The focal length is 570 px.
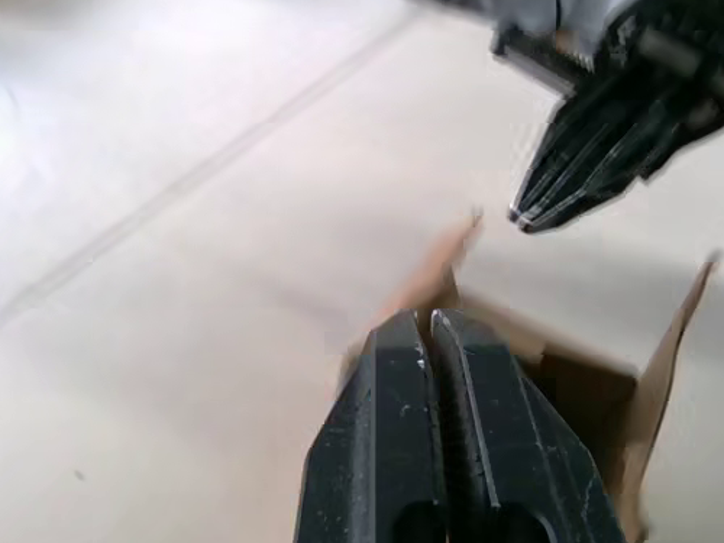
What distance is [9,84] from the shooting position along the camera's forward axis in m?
0.32

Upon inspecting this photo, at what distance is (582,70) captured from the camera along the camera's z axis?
0.591 feet

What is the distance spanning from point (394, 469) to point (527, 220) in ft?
0.33

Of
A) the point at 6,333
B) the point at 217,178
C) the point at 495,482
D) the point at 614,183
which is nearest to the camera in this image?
the point at 495,482

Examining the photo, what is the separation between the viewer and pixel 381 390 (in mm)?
67

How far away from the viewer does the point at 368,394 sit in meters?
0.07

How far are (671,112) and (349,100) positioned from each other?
0.822 feet

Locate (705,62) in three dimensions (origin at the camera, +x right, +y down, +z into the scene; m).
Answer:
(0.092, -0.056, 0.151)

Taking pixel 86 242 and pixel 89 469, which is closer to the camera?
pixel 89 469

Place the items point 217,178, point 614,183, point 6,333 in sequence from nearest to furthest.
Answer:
point 614,183
point 6,333
point 217,178

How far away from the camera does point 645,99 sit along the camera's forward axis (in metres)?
0.15

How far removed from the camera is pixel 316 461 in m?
0.06

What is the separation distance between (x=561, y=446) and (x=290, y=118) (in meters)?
0.31

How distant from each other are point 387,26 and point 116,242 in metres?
0.43

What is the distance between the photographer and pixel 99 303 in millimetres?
229

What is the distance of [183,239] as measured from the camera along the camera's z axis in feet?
0.85

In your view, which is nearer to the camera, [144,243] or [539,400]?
[539,400]

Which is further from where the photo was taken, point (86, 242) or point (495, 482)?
point (86, 242)

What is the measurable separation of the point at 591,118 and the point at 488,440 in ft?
0.39

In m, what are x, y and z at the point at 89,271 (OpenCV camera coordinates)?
(-0.114, 0.000, 0.238)

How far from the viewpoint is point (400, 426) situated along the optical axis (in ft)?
0.20

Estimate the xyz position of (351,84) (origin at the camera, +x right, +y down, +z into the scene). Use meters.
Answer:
(-0.008, -0.128, 0.394)

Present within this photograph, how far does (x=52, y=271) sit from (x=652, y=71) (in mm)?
228
